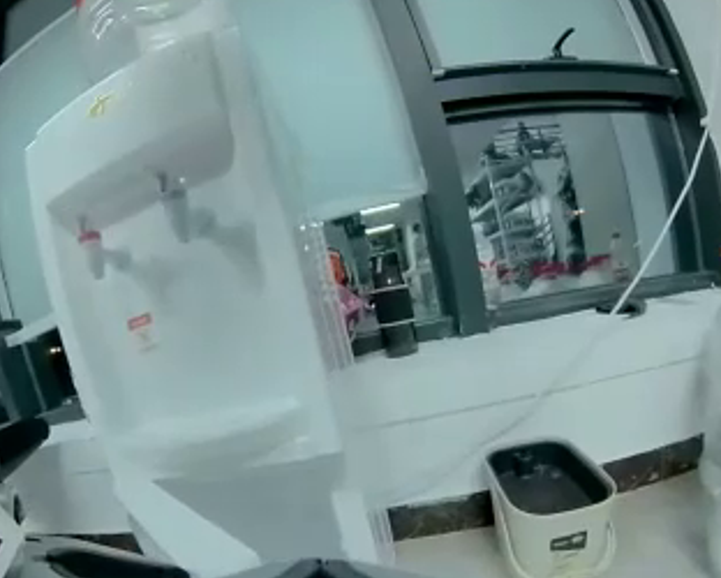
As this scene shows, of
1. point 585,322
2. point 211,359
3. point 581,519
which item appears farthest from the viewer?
point 585,322

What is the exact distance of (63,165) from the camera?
314mm

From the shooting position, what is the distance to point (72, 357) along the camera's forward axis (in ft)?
1.05

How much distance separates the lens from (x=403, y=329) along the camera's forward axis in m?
0.82

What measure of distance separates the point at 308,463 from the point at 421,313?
0.72 metres

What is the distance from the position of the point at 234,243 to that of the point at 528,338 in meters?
0.67

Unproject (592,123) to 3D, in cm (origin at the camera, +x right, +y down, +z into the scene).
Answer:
(76.9, -58.9, 107.9)

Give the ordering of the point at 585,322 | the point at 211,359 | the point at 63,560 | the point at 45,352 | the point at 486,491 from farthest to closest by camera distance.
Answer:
1. the point at 45,352
2. the point at 585,322
3. the point at 486,491
4. the point at 211,359
5. the point at 63,560

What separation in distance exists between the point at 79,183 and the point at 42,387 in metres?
1.32

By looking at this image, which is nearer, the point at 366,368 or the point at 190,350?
the point at 190,350

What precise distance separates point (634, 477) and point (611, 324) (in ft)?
1.13

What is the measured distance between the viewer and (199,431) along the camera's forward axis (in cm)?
29.3

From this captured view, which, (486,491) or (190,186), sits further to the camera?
(486,491)

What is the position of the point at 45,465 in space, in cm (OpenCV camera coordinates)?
(-86.2, 42.5, 64.4)

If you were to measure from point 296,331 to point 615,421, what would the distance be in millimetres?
695

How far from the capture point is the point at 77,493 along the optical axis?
0.64 metres

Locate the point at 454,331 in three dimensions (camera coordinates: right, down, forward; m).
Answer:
(0.247, 0.106, 0.904)

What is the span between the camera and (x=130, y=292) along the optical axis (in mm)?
346

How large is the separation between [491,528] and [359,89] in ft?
3.81

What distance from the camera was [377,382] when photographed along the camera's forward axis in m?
0.67

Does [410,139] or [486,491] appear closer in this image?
[486,491]

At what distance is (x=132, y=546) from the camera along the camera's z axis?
2.087ft

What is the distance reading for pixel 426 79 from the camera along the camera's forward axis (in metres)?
0.89
